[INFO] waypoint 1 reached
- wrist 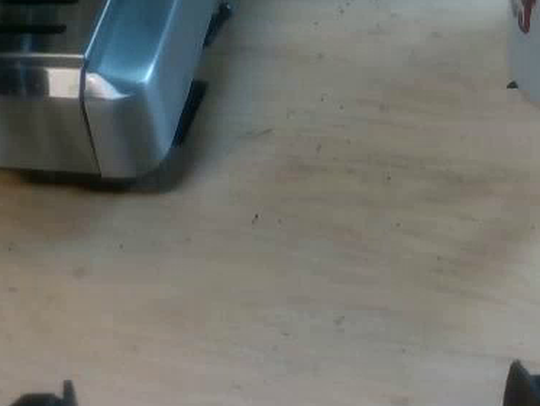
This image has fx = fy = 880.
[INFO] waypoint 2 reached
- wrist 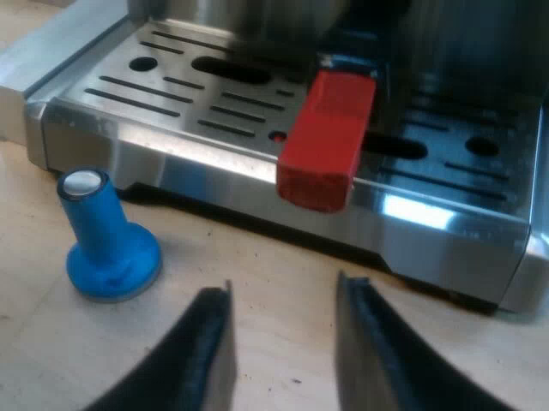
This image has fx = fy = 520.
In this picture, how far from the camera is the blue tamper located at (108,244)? around 272 mm
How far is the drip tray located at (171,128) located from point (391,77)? around 149 mm
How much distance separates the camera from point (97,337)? around 276 mm
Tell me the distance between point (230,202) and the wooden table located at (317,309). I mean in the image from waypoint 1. around 62 mm
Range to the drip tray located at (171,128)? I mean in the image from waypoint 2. around 311 mm
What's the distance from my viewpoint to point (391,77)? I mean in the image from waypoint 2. around 350 mm
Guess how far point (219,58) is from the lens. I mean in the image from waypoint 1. around 402 mm
